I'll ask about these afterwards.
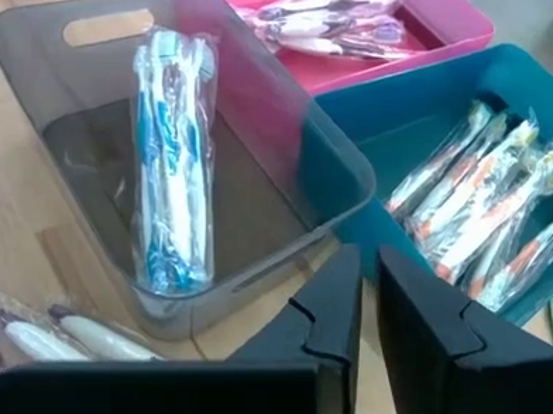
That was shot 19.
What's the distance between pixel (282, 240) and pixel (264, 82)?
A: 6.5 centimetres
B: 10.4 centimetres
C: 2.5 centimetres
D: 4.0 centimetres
B

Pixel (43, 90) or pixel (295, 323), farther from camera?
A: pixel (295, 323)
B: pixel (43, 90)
B

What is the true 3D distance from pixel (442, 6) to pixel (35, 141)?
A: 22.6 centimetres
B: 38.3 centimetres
B

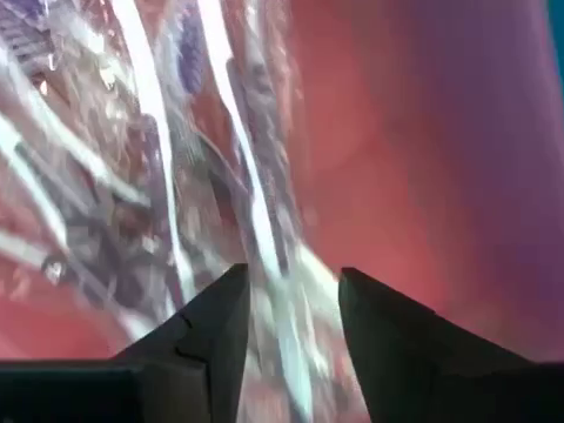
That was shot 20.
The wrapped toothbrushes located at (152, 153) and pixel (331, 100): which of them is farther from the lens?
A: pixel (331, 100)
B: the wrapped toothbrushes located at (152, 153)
A

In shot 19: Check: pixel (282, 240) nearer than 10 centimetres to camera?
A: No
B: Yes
A

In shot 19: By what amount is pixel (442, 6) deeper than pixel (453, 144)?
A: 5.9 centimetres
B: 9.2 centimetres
A

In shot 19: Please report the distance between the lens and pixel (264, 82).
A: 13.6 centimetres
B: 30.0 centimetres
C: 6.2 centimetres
B

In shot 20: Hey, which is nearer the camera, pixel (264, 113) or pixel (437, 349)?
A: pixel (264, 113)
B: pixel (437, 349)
B

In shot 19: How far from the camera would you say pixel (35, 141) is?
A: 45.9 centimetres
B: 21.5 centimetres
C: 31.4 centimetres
C

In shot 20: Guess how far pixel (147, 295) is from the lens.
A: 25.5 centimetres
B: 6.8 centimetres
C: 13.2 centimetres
C

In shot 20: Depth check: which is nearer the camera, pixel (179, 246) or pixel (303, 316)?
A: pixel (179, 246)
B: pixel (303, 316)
A

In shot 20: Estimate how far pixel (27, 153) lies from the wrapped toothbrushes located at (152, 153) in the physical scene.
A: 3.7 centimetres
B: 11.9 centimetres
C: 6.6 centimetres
A

